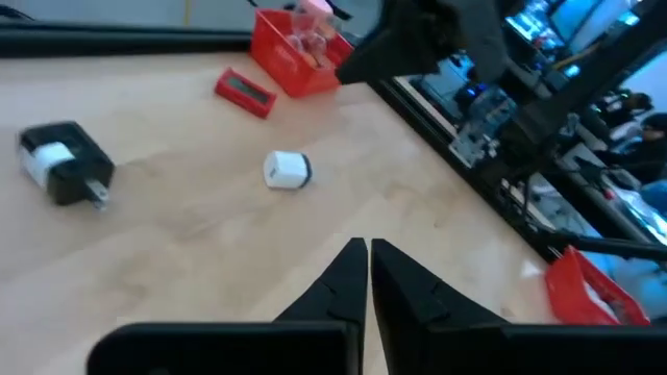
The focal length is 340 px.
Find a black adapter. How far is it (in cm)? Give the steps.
Location: (66, 161)
Endpoints: (33, 127), (105, 206)
Size in pixels = sqrt((105 - 33)^2 + (206 - 127)^2) = 107 px
Real size: about 5.8 cm
Distance from the camera = focal length * real size / size in pixels = 340 * 5.8 / 107 = 18.4 cm
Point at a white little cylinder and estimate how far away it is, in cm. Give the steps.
Location: (288, 173)
Endpoints: (264, 170), (311, 170)
Size in pixels = 311 - 264 = 47 px
Real size: about 4.3 cm
Distance from the camera = focal length * real size / size in pixels = 340 * 4.3 / 47 = 31.1 cm
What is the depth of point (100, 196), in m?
0.20
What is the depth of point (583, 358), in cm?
3.6
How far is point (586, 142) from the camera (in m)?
0.85
